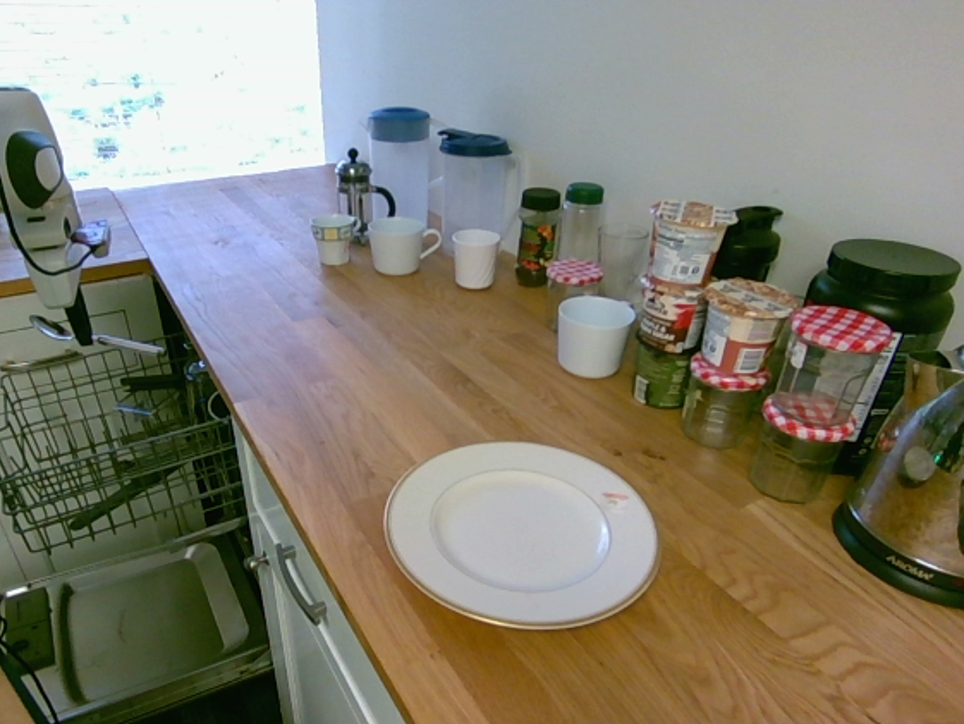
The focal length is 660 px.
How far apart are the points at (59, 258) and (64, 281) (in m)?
0.029
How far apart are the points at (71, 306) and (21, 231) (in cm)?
14.3
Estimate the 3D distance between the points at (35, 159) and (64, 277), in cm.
15.0
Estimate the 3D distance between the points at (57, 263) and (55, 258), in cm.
0.7
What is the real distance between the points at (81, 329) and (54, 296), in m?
0.126
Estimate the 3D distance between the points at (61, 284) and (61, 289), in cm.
0.7
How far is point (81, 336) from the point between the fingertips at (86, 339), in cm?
1.6
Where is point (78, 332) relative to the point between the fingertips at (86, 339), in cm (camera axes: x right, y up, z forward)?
-0.2, 0.8, -2.1
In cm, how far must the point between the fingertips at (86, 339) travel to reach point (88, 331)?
2.4
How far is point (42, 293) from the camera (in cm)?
85.0
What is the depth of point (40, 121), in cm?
81.3
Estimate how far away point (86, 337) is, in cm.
98.8
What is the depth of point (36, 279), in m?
0.841
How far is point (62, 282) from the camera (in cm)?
85.1
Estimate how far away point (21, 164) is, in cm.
74.4
